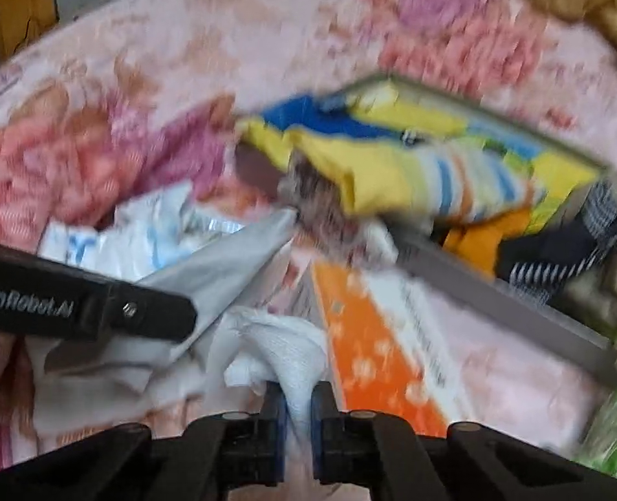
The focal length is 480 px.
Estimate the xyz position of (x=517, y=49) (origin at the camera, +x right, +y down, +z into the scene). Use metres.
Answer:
(0.303, -0.295, 0.609)

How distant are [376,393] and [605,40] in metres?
0.714

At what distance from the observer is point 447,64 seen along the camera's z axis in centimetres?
60.3

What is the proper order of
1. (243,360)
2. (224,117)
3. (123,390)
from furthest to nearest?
(224,117) → (123,390) → (243,360)

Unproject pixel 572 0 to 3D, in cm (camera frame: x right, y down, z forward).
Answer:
(39.8, -38.3, 57.6)

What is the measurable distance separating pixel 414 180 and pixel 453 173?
34mm

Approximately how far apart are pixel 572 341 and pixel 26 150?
14.30 inches

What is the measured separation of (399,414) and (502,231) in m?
0.185

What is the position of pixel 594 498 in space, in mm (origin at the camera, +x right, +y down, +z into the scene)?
(44, 37, 57)

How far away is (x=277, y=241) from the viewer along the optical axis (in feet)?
0.700

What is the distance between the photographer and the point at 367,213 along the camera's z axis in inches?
11.54

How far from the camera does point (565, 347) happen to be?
0.889 feet

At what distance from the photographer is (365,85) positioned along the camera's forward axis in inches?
20.20

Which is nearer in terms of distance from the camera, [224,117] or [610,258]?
[610,258]

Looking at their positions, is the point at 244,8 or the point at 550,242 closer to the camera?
the point at 550,242

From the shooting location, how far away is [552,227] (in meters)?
0.300

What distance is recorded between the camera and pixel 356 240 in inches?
12.35

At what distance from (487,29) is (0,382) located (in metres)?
0.714

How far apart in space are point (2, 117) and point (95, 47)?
11.8cm

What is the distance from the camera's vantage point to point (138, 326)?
0.132m

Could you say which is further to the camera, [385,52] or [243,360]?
[385,52]

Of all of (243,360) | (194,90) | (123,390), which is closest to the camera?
(243,360)

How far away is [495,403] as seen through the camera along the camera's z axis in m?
0.260
